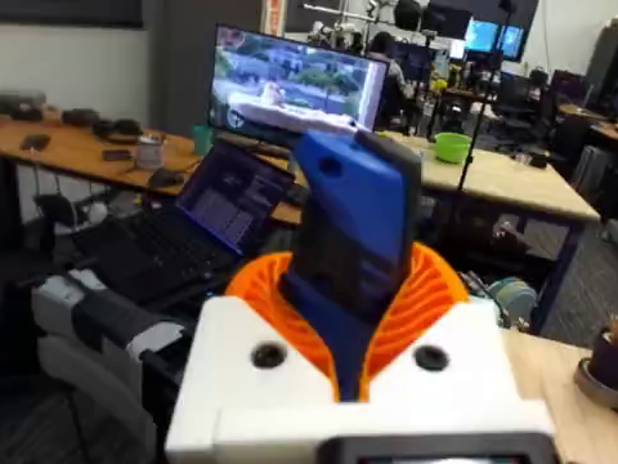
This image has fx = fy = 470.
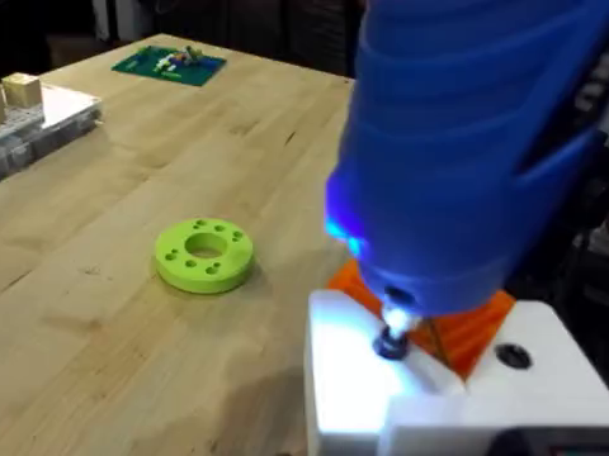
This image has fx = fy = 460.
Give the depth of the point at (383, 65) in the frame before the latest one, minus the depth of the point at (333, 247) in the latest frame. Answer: 0.89m
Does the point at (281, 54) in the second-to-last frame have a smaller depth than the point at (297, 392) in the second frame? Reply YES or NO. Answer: NO
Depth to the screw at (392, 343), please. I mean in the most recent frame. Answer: 0.10m
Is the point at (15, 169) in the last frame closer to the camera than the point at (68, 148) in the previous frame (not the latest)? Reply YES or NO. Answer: YES
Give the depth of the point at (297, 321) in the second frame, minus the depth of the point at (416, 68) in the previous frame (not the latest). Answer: -3.81m
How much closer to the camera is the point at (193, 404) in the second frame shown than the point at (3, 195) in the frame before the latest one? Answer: 1.25m
